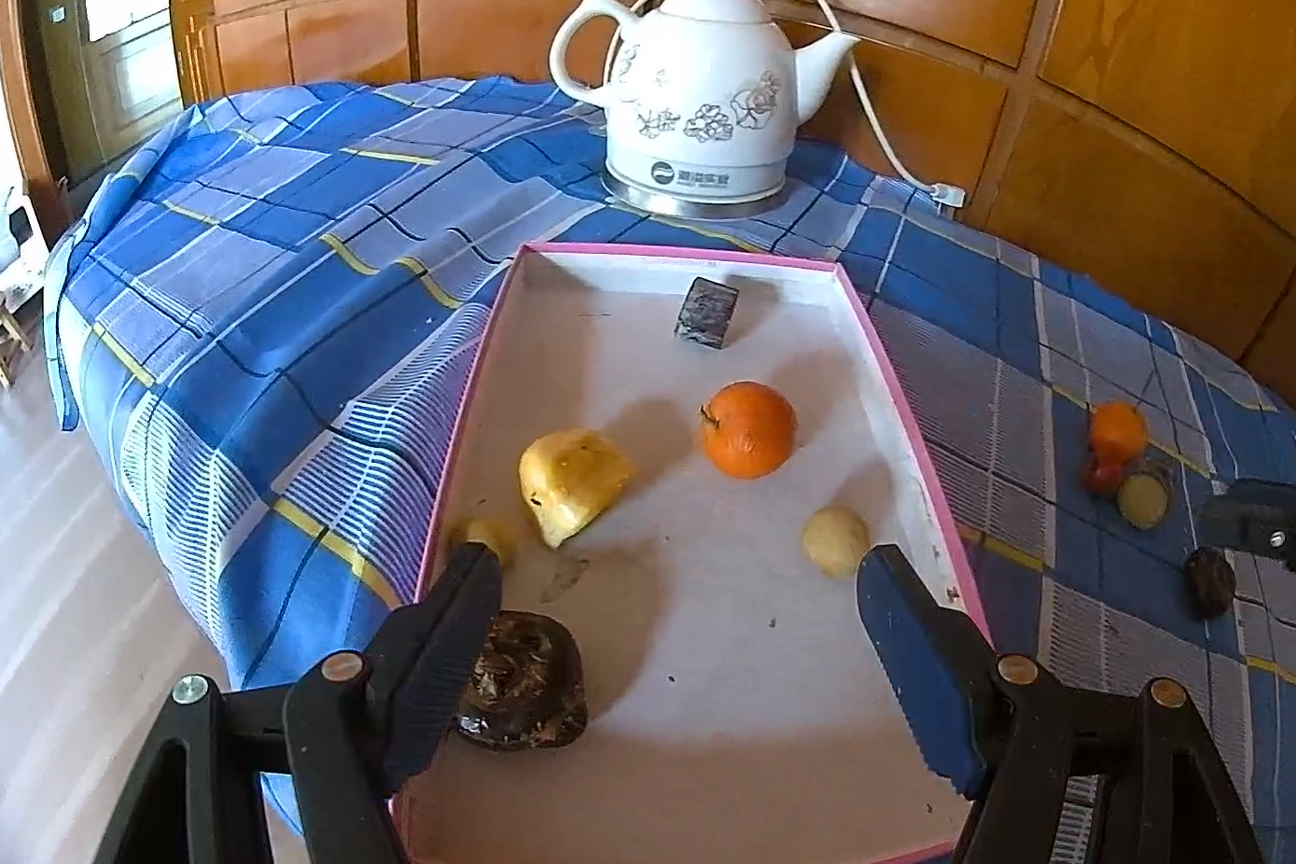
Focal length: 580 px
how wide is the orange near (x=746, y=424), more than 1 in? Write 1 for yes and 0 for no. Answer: 1
